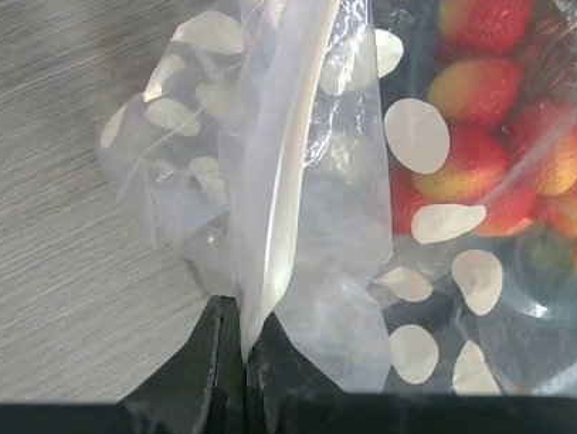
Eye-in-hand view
- How far is the surface at (114, 29) from me, looking through this camera?
A) 6.2 inches
B) 11.0 inches
- B)
- Say whether the surface at (153, 393) sits closer to the lens than the surface at (61, 61) does.
A) Yes
B) No
- A)
- Find the depth of the surface at (14, 61).
A) 35.9 inches
B) 19.3 inches
C) 10.4 inches
D) 66.7 inches
- C)
- What's the length of the vector from the surface at (101, 264) to the surface at (14, 61)?
A) 4.5 inches
B) 2.5 inches
- A)
- How far off is the surface at (63, 16) from whoever took this picture?
A) 2.6 inches
B) 10.5 inches
C) 5.2 inches
- B)
- How far away does the surface at (87, 58) sit from the point where this was shot?
A) 15.3 inches
B) 7.8 inches
C) 10.9 inches
- C)
